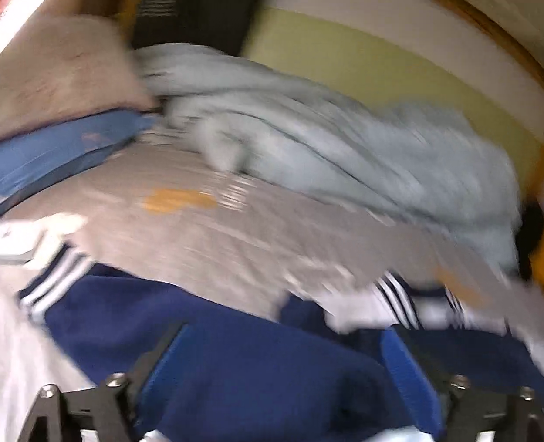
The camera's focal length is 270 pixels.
> Guess how far point <446, 170> is from the lens. Give it in m. Return JSON.
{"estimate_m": 0.625}
> Guess how far point <455, 130> is from the lens. Give it in m. Return JSON.
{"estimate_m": 0.629}
> Guess how far point <514, 233> is from the lens. Give it in m. Return JSON.
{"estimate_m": 0.600}
> Guess how far point <258, 184> is from the lens. Give it in m. Return JSON.
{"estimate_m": 0.592}
> Guess how far point <415, 244> is from the lens. Give it in m. Return JSON.
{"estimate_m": 0.556}
